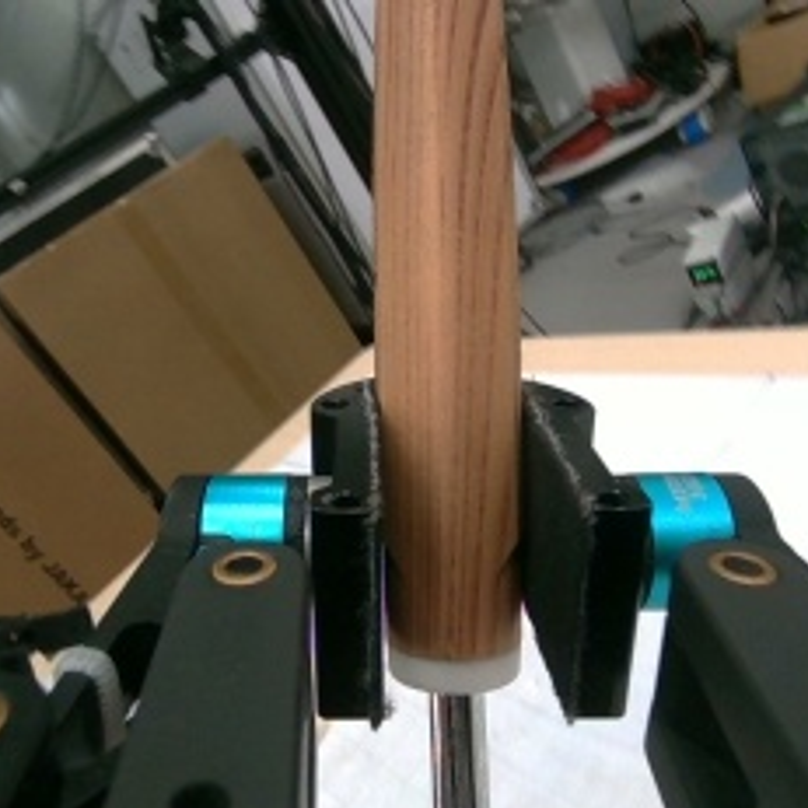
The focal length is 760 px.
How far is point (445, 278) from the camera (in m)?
0.087
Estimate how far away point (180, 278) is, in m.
2.074
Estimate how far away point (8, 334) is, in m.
2.007
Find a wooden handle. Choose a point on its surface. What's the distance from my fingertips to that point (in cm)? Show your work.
Where the fingertips would meet: at (428, 462), depth ≈ 11.2 cm
Wooden handle: at (442, 190), depth ≈ 8.9 cm
Ahead = object depth − fingertip depth = 8.9 − 11.2 = -2.3 cm
Right of the fingertips ≈ 0.0 cm
Down from the fingertips ≈ -3.3 cm
Distance = √(ahead² + right² + down²) = √((-2.3)² + 0.0² + (-3.3)²) = 4.0 cm
